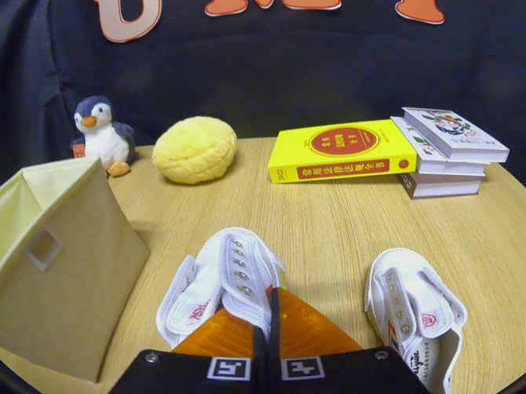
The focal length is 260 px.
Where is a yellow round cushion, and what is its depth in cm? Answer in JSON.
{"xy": [195, 149], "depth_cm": 45.4}
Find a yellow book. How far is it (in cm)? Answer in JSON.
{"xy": [340, 150], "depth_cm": 46.5}
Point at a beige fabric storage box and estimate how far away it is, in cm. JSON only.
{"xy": [60, 285], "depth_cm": 16.1}
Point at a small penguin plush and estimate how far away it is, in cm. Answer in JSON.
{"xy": [103, 135], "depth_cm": 52.0}
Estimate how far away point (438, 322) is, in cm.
13.8
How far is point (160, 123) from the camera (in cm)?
78.7
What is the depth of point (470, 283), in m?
0.22
